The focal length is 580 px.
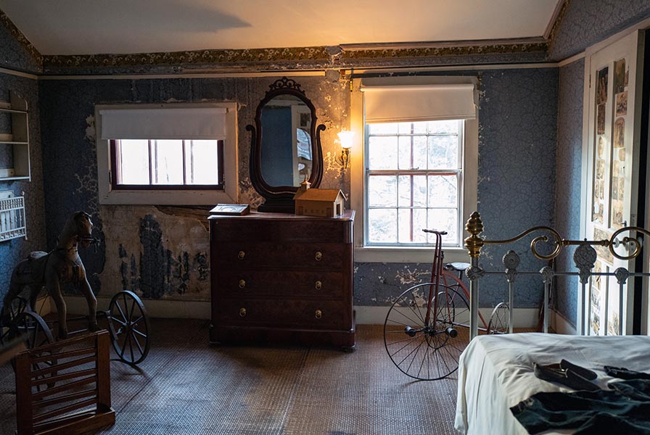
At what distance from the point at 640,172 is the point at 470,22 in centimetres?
209

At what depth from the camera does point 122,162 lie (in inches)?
245

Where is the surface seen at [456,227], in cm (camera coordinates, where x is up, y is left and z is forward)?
(-10, -133, 585)

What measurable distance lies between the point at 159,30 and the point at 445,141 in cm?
298

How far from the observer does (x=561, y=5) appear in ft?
16.2

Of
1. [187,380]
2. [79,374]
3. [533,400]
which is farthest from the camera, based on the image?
[187,380]

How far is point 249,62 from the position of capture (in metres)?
5.76

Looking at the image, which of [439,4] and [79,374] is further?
[439,4]

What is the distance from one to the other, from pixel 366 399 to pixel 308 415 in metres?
0.48

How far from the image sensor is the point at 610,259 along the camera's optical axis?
14.2 ft

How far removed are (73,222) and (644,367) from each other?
12.7 feet

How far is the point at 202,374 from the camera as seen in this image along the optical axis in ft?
15.5

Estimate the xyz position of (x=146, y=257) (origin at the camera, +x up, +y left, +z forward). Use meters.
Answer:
(-0.43, 1.92, 6.21)

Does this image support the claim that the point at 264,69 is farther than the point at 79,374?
Yes

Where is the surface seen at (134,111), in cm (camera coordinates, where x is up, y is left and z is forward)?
(110, 196, 596)

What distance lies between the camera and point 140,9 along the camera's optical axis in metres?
5.21

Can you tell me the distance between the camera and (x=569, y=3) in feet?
15.9

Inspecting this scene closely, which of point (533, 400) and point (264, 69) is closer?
point (533, 400)

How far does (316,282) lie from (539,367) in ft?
9.37

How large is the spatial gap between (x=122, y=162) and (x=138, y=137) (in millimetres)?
444

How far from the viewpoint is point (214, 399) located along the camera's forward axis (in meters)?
4.26

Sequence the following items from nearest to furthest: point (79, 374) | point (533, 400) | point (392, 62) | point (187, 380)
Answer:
point (533, 400), point (79, 374), point (187, 380), point (392, 62)

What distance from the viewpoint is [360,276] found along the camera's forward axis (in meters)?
5.95
